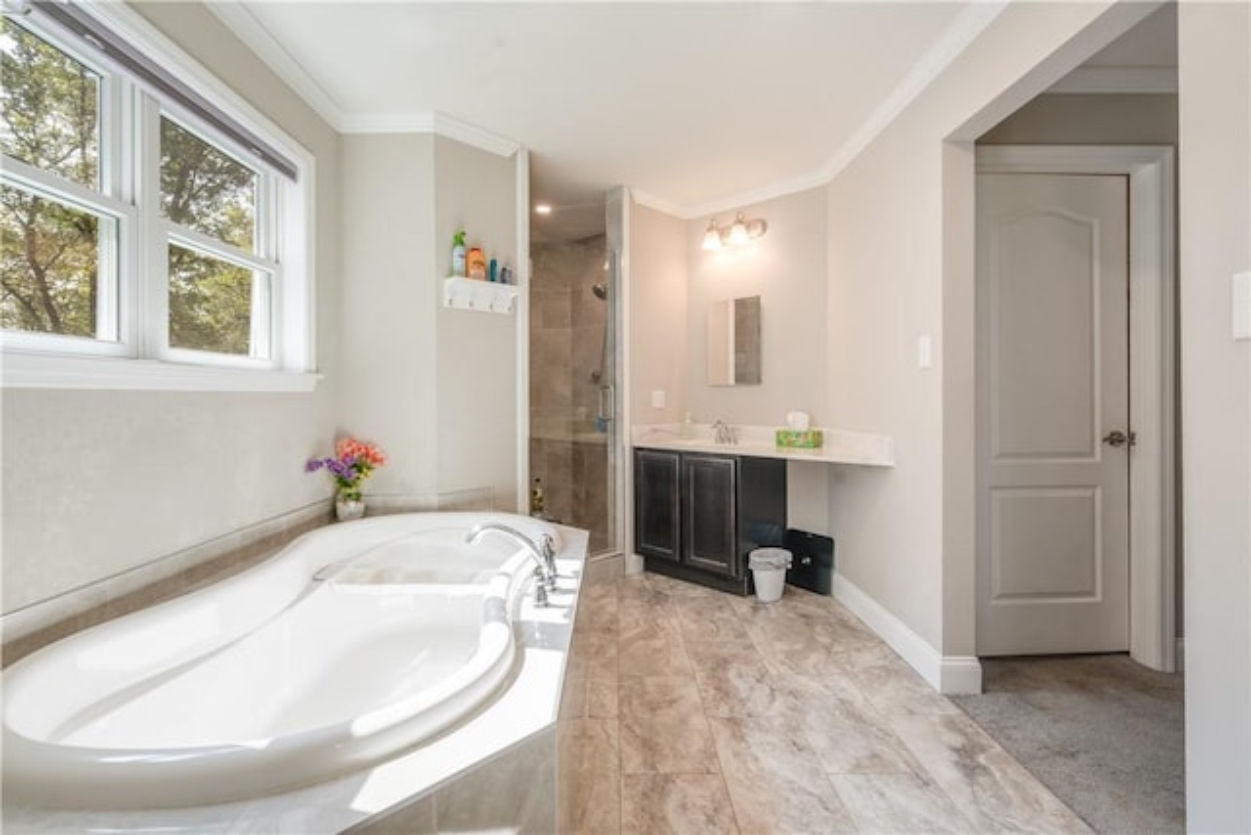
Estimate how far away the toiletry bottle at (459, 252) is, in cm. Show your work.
Edges: (459, 229), (457, 276)
Physical size ≈ 22.6 cm
Size in pixels = √((459 − 457)² + (276 − 229)²) = 47 px
Focal length ≈ 540 px
Distance = focal length × physical size / size in pixels = 540 × 22.6 / 47 = 259.7 cm
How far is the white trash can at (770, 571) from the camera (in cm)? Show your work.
Edges: (769, 547), (769, 602)
Physical size ≈ 30.6 cm
Size in pixels = 602 − 547 = 55 px
Distance = focal length × physical size / size in pixels = 540 × 30.6 / 55 = 300.4 cm
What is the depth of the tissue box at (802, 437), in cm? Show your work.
Edges: (775, 439), (823, 439)
Physical size ≈ 26.8 cm
Size in pixels = 823 − 775 = 48 px
Distance = focal length × physical size / size in pixels = 540 × 26.8 / 48 = 301.5 cm
